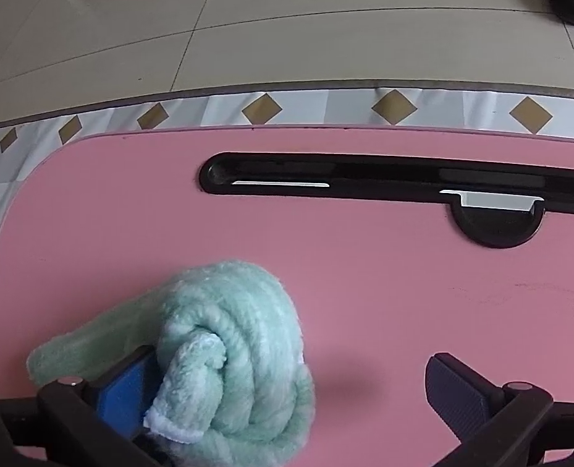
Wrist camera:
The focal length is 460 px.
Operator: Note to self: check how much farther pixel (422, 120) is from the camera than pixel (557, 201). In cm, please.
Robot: 33.9cm
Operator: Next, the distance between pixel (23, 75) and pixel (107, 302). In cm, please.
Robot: 86.9cm
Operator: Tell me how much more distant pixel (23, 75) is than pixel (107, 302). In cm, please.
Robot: 61.9cm
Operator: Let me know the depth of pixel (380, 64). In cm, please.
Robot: 59.0cm
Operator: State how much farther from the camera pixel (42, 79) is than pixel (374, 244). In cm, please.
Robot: 60.5cm
